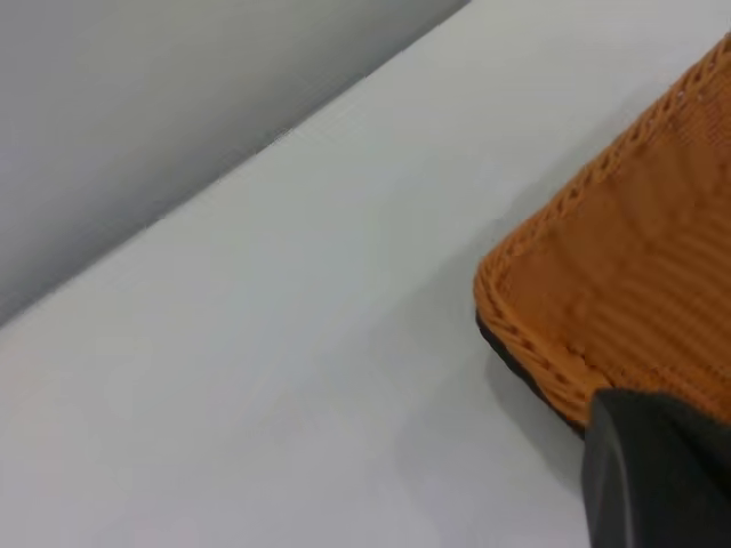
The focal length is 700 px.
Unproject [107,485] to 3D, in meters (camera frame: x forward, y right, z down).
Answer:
(0.585, -0.220, 0.169)

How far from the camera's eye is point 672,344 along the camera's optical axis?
458 millimetres

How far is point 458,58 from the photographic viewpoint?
28.22 inches

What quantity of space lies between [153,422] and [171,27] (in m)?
0.356

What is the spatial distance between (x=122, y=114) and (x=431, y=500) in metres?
0.456

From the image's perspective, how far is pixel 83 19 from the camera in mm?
596

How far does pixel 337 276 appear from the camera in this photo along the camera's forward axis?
626 millimetres

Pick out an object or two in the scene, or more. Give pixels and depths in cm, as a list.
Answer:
- brown basket [617,296]: 48.3 cm

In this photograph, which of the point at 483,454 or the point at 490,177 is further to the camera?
the point at 490,177

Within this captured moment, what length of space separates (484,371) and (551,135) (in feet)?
0.770

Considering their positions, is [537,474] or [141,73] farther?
[141,73]

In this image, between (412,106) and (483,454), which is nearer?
(483,454)

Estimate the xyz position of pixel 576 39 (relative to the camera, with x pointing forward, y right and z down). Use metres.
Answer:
(0.683, 0.196, -0.236)

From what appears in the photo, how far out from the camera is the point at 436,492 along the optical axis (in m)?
0.508

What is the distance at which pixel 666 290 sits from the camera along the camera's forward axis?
475 mm

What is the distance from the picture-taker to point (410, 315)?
0.585 meters

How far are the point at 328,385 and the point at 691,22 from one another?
471 millimetres

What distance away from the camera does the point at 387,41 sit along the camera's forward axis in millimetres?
803
